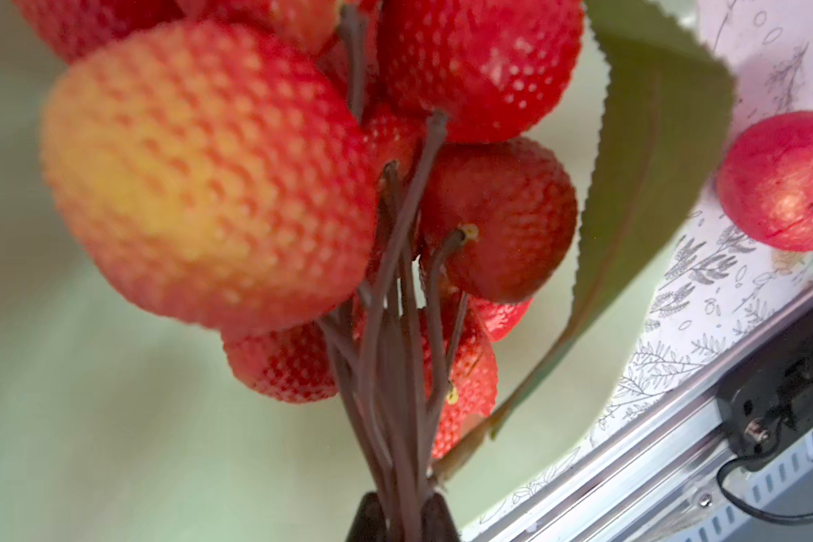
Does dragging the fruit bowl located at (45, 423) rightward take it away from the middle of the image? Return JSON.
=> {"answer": "no"}
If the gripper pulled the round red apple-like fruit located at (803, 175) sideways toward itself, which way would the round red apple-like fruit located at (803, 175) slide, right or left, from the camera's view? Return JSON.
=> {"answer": "left"}
